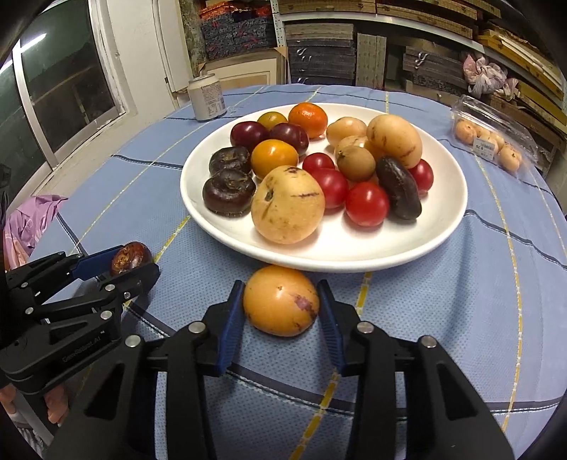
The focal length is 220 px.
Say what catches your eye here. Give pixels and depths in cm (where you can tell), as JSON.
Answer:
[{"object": "orange-yellow fruit", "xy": [281, 301], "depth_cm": 10.0}, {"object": "white plate", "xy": [436, 226]}]

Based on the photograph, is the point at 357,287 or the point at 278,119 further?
the point at 278,119

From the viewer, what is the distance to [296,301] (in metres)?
0.100

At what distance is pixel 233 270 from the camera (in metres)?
0.147

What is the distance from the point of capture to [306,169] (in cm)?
16.9

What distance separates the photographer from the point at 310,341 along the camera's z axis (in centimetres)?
11.0

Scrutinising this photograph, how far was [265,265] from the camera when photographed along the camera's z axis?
0.146 meters

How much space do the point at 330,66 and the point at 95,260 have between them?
133.9 centimetres

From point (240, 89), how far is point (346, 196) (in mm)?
546

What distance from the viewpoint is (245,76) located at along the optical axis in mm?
1057

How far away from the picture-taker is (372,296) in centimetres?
12.1

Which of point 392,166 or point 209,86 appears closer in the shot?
point 392,166

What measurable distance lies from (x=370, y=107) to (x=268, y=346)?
0.414 meters

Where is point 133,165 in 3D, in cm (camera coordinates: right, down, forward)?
(-24.6, -11.4, 29.1)

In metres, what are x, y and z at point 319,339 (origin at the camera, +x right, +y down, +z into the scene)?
(0.022, 0.060, 0.111)

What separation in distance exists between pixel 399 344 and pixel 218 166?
181 millimetres

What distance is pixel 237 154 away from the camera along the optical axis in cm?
18.7

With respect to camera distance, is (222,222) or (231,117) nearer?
(222,222)
